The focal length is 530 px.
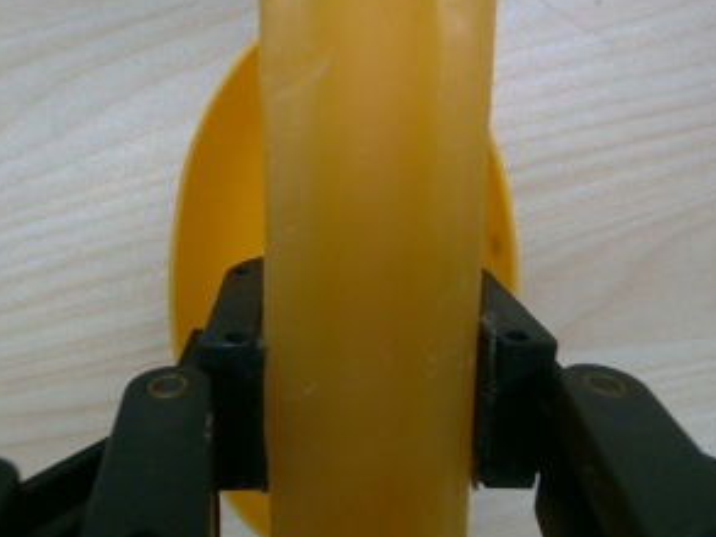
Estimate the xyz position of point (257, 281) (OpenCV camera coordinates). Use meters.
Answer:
(-0.019, 0.003, 0.100)

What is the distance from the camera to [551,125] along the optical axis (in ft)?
0.59

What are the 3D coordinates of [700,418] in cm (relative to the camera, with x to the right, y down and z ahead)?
(11.6, 5.1, 19.2)

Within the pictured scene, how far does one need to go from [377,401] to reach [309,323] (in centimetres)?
1.5

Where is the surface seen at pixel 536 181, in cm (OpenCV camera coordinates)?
(5.8, -2.9, 18.0)

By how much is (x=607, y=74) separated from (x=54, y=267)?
0.19m

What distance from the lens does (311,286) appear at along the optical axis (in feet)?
0.24

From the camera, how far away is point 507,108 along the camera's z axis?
0.580ft

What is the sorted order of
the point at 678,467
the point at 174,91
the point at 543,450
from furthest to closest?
the point at 174,91 → the point at 543,450 → the point at 678,467

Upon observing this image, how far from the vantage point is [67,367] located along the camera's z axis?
0.548 feet

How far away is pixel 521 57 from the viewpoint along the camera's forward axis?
0.18 m

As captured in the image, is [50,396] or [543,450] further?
[50,396]

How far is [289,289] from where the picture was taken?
0.07m

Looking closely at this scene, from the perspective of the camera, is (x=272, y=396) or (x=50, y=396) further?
(x=50, y=396)

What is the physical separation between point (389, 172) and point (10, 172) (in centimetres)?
14.9

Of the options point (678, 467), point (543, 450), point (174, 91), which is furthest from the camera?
point (174, 91)

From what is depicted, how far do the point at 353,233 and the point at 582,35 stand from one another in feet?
0.49

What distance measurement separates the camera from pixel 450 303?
0.08m

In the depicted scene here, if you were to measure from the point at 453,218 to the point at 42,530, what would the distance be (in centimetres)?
6.4

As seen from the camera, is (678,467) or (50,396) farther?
(50,396)

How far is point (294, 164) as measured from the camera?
0.07 m

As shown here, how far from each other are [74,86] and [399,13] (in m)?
0.14

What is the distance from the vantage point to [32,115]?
160mm
